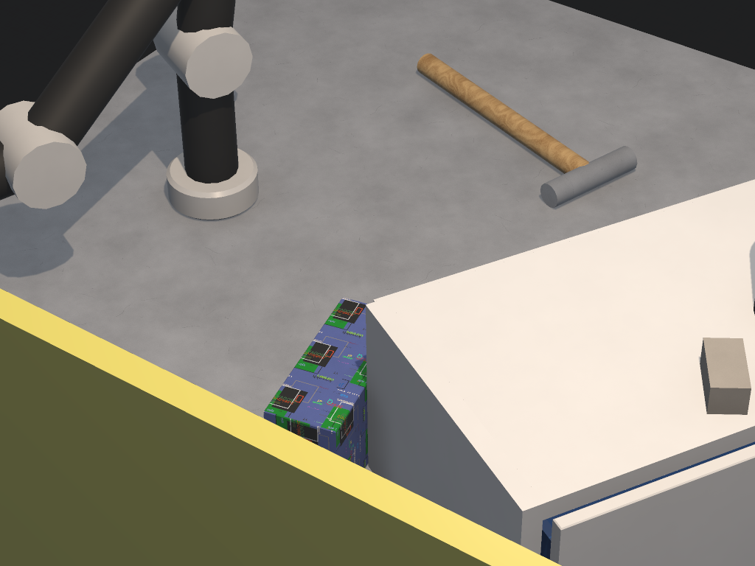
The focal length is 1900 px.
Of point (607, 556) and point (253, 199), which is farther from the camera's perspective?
point (253, 199)

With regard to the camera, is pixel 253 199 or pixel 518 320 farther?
pixel 253 199

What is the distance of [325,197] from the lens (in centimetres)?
196.0

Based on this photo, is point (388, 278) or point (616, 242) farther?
point (388, 278)

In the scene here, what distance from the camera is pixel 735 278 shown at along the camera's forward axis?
1.561 metres

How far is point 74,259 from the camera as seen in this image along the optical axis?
188.4cm

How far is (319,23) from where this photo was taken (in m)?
2.228

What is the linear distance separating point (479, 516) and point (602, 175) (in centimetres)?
61.1

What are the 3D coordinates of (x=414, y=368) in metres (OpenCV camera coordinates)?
(0.029, 0.066, 1.477)

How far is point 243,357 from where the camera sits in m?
1.766

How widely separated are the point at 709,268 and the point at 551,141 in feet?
1.483

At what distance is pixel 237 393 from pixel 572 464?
43.1 cm

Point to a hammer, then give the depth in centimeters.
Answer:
(532, 137), 200.3 centimeters

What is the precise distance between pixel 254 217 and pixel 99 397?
0.869m

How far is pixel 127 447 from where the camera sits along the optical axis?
1.086m

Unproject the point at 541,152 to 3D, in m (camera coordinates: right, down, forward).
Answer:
(0.173, -0.138, 1.994)

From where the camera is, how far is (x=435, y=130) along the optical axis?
2.055 metres

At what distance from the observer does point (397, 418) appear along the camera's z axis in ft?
5.071
